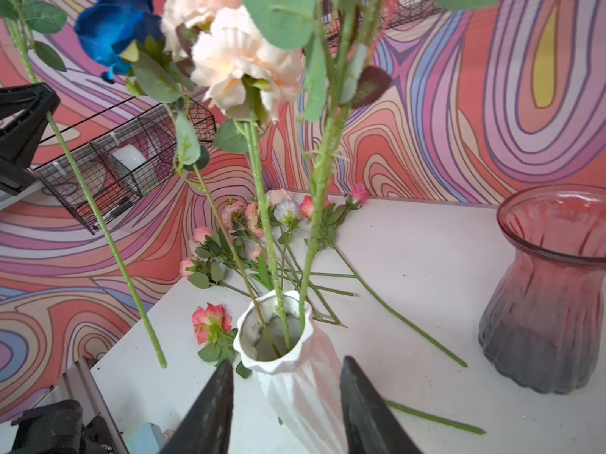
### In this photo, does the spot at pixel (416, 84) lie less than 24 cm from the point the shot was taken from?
no

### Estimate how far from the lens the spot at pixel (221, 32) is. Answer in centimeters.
15.4 cm

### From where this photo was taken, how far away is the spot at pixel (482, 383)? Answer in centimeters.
34.8 cm

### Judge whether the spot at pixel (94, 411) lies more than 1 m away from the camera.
no

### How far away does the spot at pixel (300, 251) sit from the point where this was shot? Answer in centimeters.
64.3 cm

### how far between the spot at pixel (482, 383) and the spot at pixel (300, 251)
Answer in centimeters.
40.3 cm

